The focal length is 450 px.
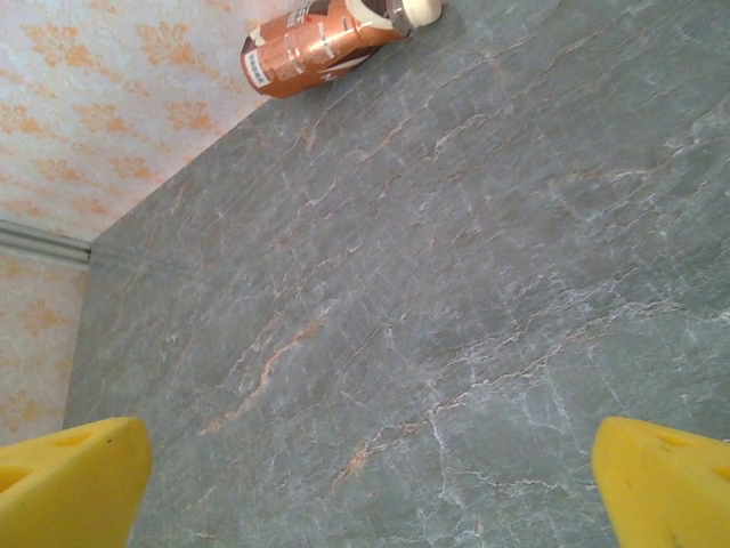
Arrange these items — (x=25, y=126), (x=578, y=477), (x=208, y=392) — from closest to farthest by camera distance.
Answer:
(x=578, y=477) < (x=208, y=392) < (x=25, y=126)

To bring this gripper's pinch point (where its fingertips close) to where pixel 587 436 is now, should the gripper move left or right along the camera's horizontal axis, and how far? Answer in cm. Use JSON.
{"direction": "right", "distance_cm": 9.7}

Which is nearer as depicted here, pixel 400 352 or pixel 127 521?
pixel 127 521

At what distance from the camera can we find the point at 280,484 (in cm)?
31.5

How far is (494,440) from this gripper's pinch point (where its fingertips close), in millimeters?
154

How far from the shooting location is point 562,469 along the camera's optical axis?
0.661 ft

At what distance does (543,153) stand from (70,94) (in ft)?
1.515

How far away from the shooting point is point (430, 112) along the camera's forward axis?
0.305 meters

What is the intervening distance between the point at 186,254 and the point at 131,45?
0.206 m

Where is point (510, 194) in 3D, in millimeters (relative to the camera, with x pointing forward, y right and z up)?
(252, 80, 43)

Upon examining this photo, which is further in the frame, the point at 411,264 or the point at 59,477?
the point at 411,264

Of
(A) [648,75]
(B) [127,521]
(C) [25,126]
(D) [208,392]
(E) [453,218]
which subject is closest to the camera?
(B) [127,521]

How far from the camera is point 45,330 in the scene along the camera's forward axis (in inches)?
27.81

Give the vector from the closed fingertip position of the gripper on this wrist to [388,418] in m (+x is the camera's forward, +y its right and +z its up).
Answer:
(0.176, 0.011, -0.054)

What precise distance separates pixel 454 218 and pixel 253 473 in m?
0.240

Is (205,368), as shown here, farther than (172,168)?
No

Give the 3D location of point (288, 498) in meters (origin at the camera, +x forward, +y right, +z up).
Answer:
(0.307, -0.057, -0.158)

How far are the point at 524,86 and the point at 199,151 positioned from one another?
15.75 inches

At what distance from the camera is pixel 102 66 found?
41.7 centimetres

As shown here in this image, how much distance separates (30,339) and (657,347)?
825 mm

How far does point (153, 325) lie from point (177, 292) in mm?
56

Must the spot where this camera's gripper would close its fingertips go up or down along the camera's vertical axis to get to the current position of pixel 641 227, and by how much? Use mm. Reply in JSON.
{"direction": "up", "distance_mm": 55}

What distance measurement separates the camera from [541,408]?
0.214 metres

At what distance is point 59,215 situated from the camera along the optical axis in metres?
0.671

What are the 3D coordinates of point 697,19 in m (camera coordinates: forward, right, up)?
(0.210, 0.155, 0.118)

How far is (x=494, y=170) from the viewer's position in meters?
0.262

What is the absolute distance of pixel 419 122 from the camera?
1.015 ft
